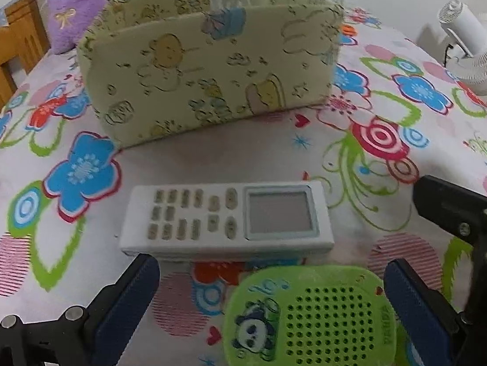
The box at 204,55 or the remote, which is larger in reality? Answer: The box.
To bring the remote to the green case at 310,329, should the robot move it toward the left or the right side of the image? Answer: Right.
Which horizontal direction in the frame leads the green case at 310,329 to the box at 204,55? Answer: Left.
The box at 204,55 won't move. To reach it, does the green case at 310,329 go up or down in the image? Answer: Up.
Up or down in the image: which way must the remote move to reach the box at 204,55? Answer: Up.
